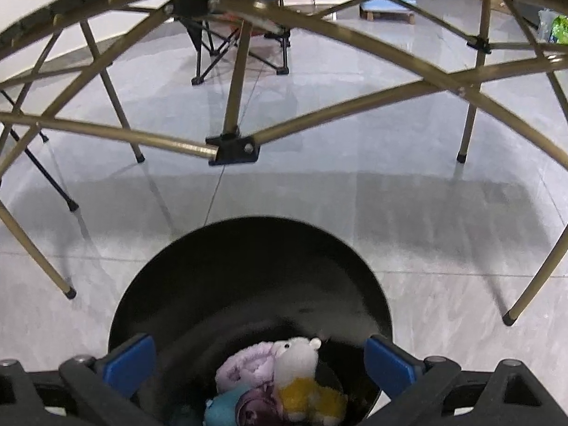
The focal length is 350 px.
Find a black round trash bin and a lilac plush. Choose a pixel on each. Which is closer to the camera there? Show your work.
Black round trash bin: pixel (232, 285), depth ≈ 37.3 cm
Lilac plush: pixel (251, 367), depth ≈ 45.1 cm
Compare the depths: 37.3 < 45.1
Closer to the camera: black round trash bin
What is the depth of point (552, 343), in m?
0.43
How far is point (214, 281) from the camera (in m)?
0.36
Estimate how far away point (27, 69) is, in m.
1.82
